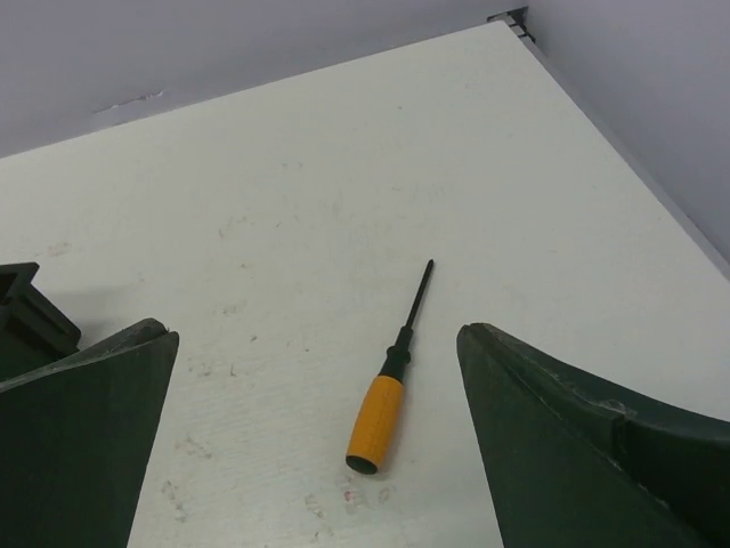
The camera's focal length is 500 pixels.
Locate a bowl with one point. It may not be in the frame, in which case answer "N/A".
N/A

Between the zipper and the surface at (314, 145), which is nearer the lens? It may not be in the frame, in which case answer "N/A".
N/A

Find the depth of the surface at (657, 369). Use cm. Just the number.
29.6

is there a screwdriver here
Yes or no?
Yes.

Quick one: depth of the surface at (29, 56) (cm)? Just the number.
53.9

